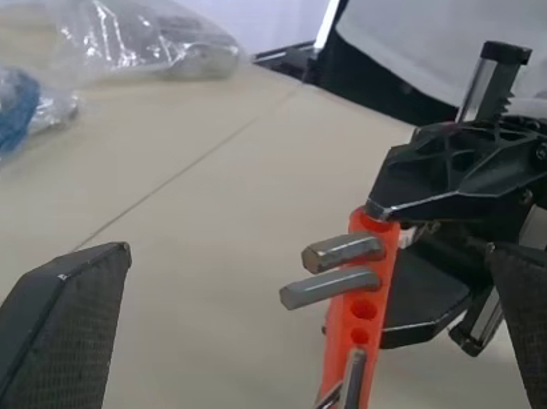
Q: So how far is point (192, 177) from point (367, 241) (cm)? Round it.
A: roughly 37 centimeters
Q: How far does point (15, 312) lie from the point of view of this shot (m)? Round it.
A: 0.07 meters, roughly.
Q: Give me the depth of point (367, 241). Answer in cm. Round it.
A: 11 centimeters from the camera.
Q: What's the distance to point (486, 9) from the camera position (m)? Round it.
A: Estimated at 0.74 meters.
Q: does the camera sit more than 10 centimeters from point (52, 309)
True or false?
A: False.
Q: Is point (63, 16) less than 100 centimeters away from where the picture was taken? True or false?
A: True.
